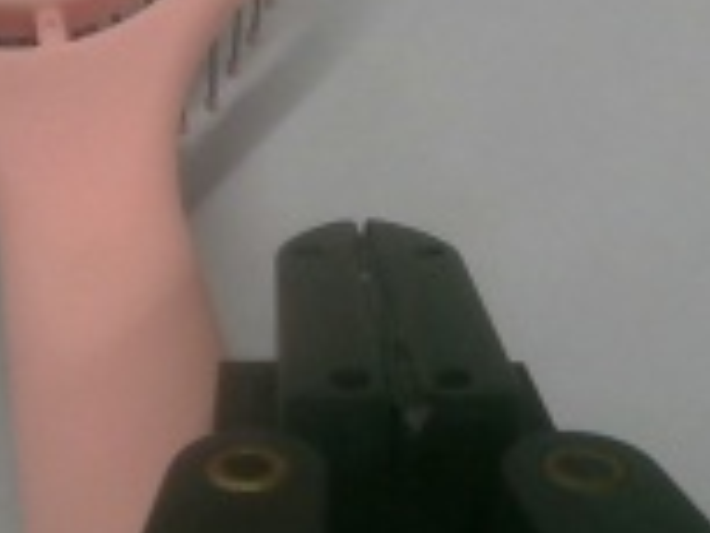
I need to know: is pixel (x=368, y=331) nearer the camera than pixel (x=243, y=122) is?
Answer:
yep
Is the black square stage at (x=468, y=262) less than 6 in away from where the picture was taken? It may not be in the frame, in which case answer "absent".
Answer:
absent
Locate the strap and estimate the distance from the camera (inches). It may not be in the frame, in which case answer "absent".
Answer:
absent
